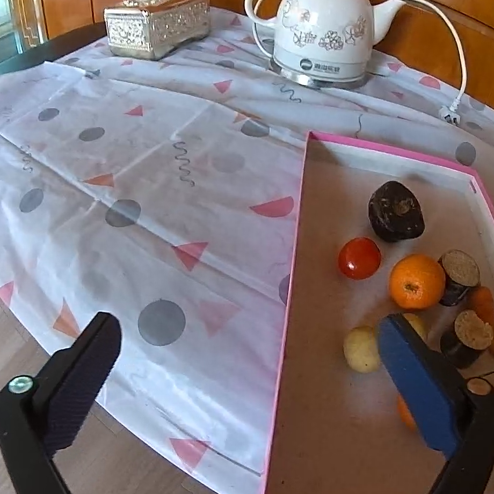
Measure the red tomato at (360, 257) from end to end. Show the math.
Physical size ≈ 2.8 cm
Edge pixels: (360, 237), (360, 279)
Size in pixels = 279 - 237 = 42 px
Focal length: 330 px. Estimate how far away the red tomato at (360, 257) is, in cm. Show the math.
Distance = focal length * physical size / size in pixels = 330 * 2.8 / 42 = 22.0 cm
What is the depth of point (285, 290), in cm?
21.8
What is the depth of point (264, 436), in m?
0.158
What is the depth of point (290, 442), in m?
0.149
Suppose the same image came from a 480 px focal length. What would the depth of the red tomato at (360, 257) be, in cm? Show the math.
Distance = focal length * physical size / size in pixels = 480 * 2.8 / 42 = 32.0 cm
